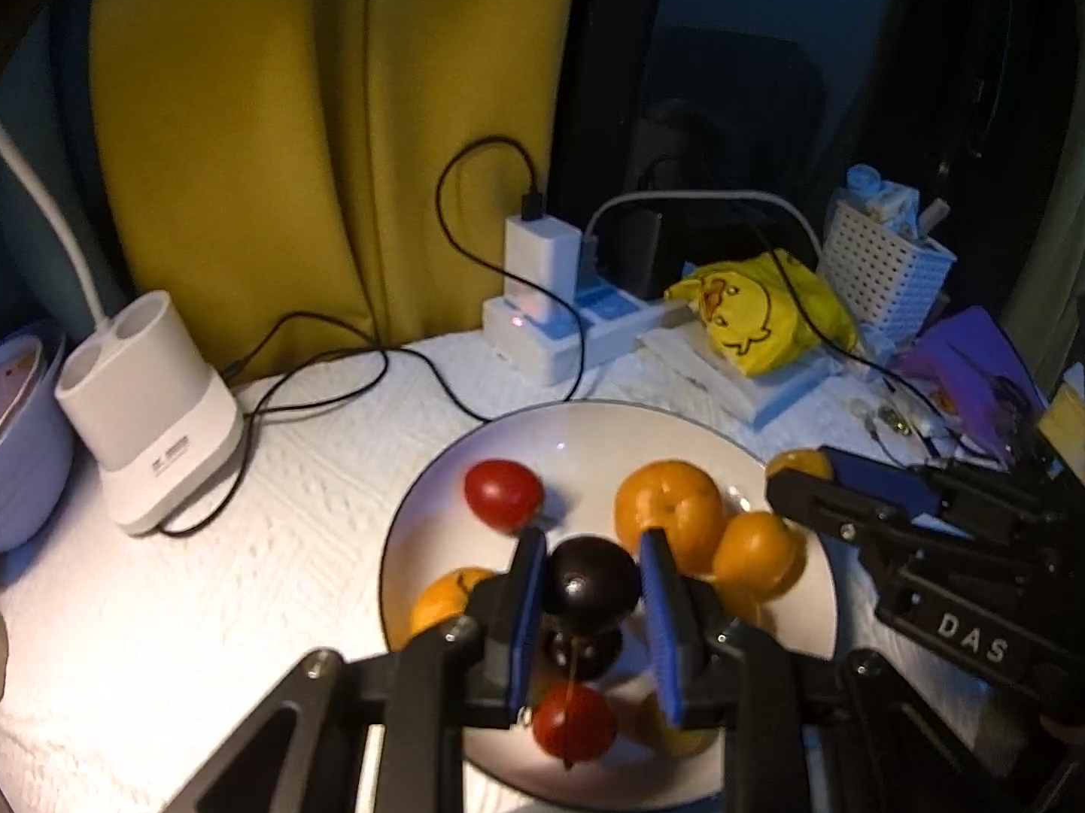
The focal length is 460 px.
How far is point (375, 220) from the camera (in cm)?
22.3
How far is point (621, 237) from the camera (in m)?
0.289
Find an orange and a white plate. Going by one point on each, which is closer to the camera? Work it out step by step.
Orange: pixel (674, 497), depth ≈ 17.1 cm
White plate: pixel (582, 446), depth ≈ 21.9 cm
Compare the depths: 17.1 < 21.9
Closer to the camera: orange
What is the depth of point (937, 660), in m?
0.163
